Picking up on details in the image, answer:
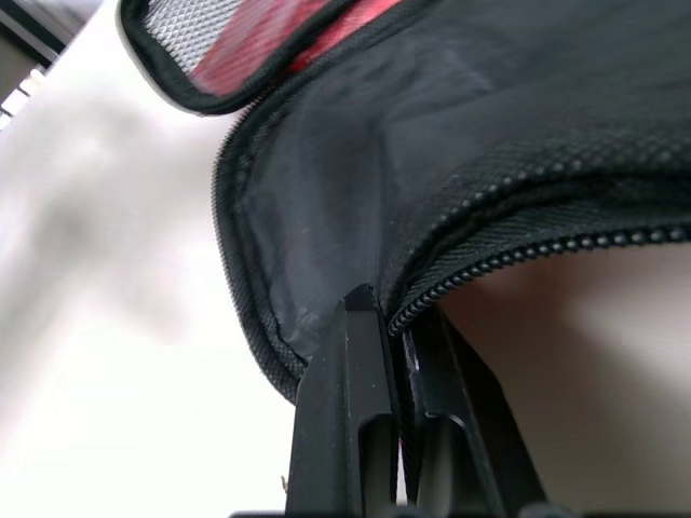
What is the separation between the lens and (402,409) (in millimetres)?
70

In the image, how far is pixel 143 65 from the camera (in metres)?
0.17

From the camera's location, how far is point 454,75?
0.406 ft

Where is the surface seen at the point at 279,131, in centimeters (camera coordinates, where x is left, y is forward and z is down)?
(2.2, 15.1, -4.5)

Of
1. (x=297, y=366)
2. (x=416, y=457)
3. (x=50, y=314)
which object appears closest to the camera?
(x=416, y=457)

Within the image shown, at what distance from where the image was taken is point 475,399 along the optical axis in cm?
6.3

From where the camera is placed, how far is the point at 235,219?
0.477ft

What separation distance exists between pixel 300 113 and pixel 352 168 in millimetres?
36

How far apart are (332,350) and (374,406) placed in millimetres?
13

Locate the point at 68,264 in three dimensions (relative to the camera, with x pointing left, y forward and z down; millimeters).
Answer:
(165, 257, 4)

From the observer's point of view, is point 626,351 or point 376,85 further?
point 376,85

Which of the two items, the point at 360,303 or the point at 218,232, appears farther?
the point at 218,232

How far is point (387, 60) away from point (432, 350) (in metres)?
0.10

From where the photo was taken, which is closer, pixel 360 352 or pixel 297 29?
pixel 360 352

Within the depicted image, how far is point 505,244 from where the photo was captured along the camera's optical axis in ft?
0.21

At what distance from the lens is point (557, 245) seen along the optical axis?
0.06 meters

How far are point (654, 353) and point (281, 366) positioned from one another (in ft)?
0.27

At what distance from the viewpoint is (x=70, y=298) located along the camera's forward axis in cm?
23.8

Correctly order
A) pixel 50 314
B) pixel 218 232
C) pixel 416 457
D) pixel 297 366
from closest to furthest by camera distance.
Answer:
pixel 416 457
pixel 297 366
pixel 218 232
pixel 50 314

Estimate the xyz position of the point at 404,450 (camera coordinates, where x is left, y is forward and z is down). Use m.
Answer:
(-0.011, 0.070, 0.032)

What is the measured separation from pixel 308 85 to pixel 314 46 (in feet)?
0.05

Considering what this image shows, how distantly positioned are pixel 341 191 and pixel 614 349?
7.8cm

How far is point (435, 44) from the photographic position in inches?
5.10
